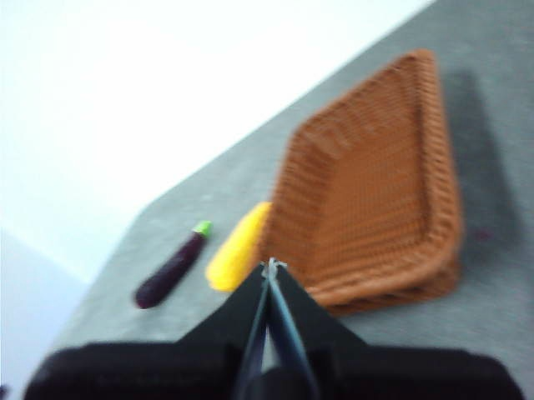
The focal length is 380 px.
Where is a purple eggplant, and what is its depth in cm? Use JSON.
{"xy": [154, 289], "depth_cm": 56.4}
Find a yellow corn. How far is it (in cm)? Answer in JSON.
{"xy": [229, 267], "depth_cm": 44.6}
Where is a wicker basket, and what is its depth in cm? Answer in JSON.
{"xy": [364, 222], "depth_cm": 36.6}
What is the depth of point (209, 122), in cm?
87.2
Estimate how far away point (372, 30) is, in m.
0.673
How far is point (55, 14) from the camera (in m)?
0.762
